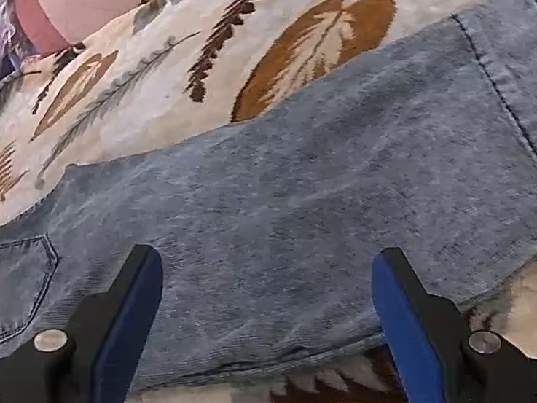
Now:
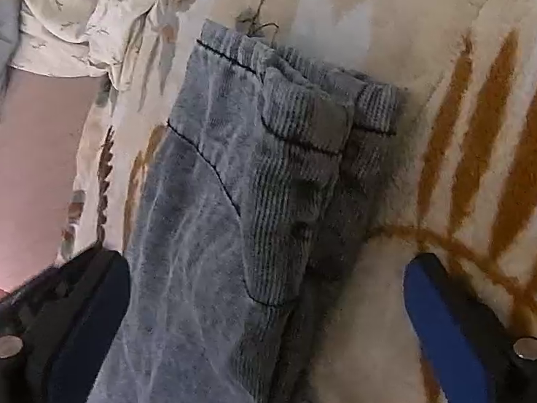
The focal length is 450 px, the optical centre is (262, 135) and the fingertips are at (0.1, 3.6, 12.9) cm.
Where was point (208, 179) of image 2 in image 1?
[479, 87]
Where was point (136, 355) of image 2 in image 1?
[275, 170]
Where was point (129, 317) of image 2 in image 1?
[288, 134]
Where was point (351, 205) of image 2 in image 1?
out of view
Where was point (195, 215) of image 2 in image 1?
[451, 103]
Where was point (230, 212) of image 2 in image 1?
[515, 131]
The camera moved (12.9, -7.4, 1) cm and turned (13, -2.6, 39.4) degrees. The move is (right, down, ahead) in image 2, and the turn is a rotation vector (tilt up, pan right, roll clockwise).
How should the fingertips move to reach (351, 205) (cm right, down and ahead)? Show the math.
Same point in image 1: out of view, so can't triangulate
Depth ~ 13.0 cm
Right of the camera = (x - centre x) * depth / focal length = (351 - 262) * 13.0 / 450 = 2.6 cm
Down from the camera = (y - centre y) * depth / focal length = (205 - 135) * 13.0 / 450 = 2.0 cm
Offset = (right, down, depth) - fingertips = (2.6, 2.0, 13.0) - (0.1, 3.6, 12.9) = (2.5, -1.6, 0.1) cm
Between the fingers? maybe
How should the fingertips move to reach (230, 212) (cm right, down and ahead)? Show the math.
Same point in image 1: (515, 131)
Lens distortion: too large to triangulate
Depth ~ 18.1 cm
Right of the camera = (x - centre x) * depth / focal length = (230 - 262) * 18.1 / 450 = -1.3 cm
Down from the camera = (y - centre y) * depth / focal length = (212 - 135) * 18.1 / 450 = 3.1 cm
Offset = (right, down, depth) - fingertips = (-1.3, 3.1, 18.1) - (0.1, 3.6, 12.9) = (-1.4, -0.5, 5.2) cm
Between the fingers? no
